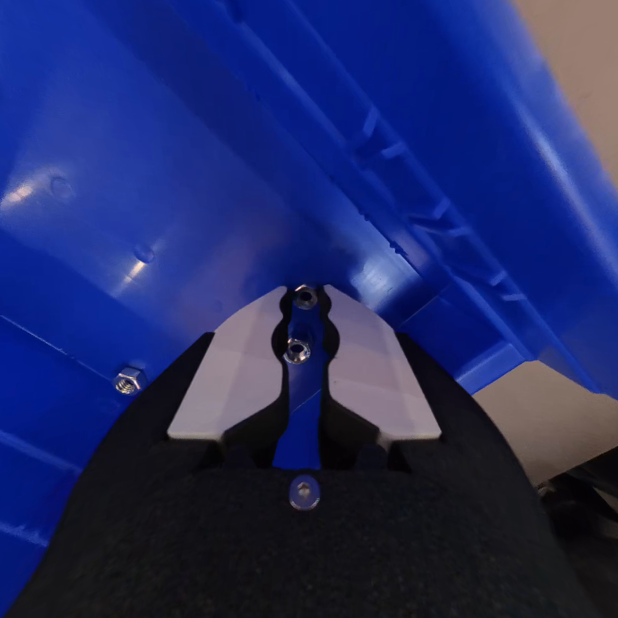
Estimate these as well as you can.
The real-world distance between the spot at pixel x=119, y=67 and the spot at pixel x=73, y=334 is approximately 14.0 cm.
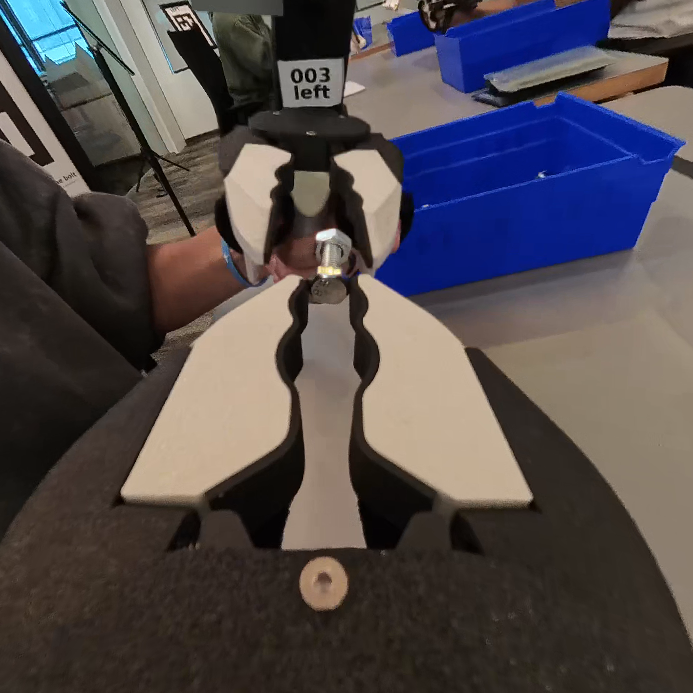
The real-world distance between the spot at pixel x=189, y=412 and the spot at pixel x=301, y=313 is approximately 5.0 cm.
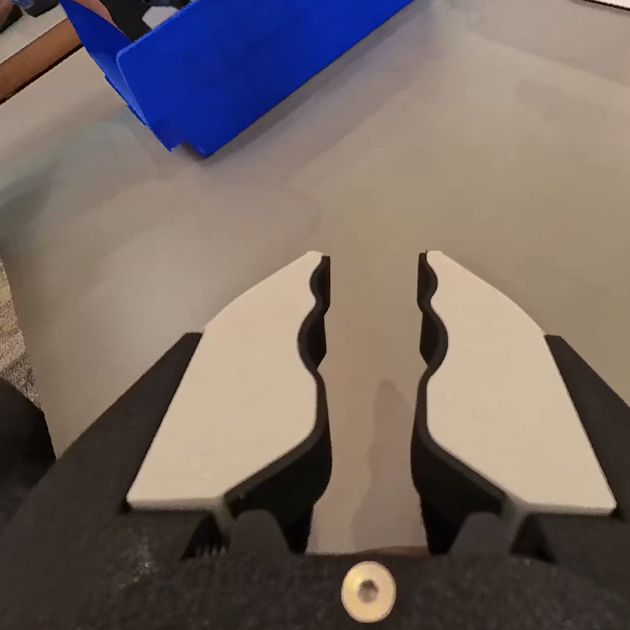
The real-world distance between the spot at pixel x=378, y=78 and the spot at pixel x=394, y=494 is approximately 31.5 cm.
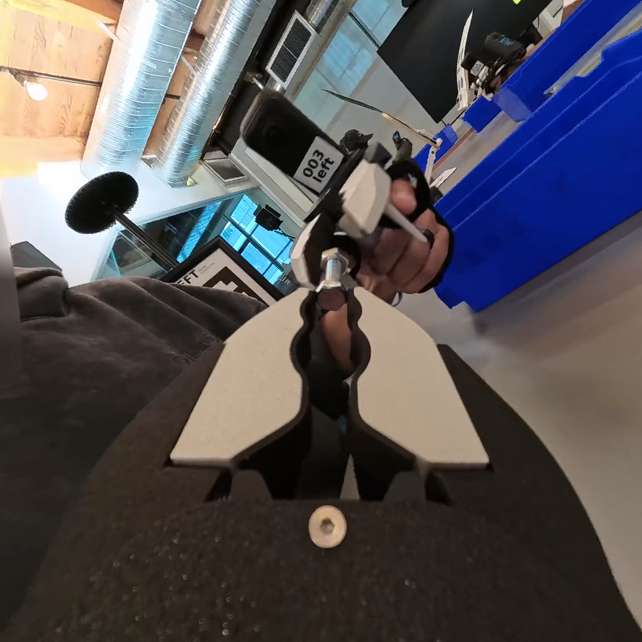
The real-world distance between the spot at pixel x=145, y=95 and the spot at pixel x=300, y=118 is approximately 320.9 cm.
